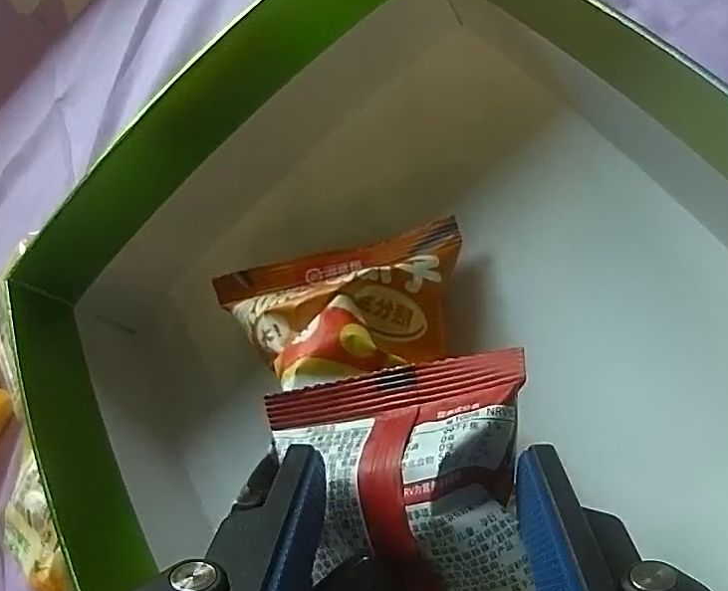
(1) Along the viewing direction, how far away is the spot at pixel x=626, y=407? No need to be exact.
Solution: 0.16 meters
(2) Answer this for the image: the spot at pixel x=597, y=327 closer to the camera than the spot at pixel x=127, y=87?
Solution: yes
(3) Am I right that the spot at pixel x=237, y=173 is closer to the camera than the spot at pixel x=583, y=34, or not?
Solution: no
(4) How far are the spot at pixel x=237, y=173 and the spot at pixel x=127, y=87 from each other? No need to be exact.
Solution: 0.16 meters
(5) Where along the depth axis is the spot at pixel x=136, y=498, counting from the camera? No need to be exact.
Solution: 0.19 meters
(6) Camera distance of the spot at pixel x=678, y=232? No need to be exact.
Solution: 0.17 meters
